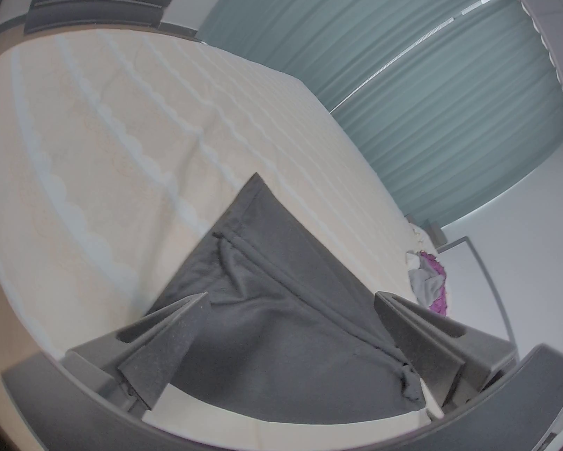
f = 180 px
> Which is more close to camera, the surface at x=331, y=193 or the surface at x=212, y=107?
the surface at x=212, y=107
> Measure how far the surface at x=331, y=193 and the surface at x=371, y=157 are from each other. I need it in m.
1.390 metres
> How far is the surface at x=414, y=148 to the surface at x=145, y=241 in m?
1.848 metres
